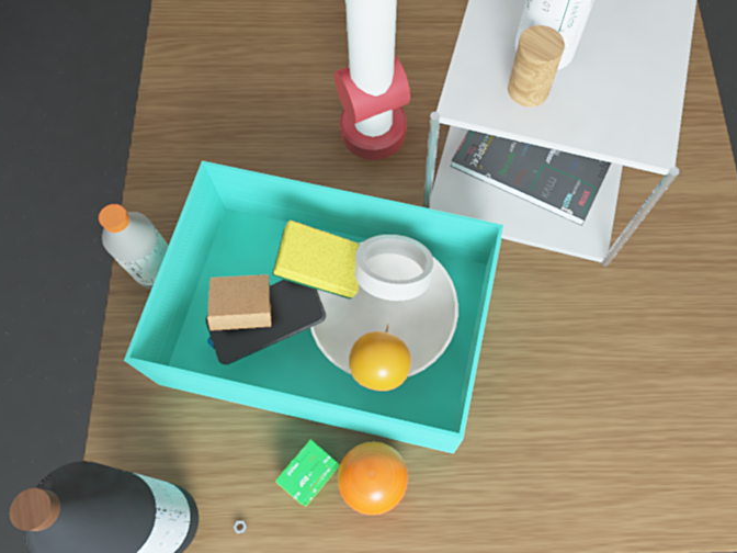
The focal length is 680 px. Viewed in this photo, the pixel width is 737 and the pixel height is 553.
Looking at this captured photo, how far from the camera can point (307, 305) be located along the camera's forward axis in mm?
816

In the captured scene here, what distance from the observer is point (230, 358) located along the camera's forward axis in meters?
0.821

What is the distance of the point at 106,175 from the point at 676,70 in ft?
5.018

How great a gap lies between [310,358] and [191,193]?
0.828ft

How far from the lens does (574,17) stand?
25.82 inches

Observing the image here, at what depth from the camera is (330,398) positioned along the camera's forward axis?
0.856 meters

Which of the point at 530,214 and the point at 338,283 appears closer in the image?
the point at 338,283

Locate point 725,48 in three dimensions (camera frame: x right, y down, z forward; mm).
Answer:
(1058, -675, 1955)

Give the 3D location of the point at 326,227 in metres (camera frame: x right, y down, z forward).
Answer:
(-0.058, -0.067, 0.936)

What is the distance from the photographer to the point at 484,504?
2.643 ft

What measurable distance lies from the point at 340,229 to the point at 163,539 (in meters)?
0.436

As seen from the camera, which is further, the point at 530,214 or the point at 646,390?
the point at 530,214

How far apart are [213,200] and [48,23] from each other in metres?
1.504

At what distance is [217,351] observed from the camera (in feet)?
2.711

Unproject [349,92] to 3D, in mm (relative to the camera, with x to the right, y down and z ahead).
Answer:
(-24, -233, 862)

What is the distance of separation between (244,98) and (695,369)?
29.32 inches

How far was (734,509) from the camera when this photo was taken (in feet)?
2.599

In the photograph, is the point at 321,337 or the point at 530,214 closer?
the point at 321,337

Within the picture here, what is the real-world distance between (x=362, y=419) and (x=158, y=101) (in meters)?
0.590

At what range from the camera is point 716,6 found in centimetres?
201.5

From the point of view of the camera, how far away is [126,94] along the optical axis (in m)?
1.949
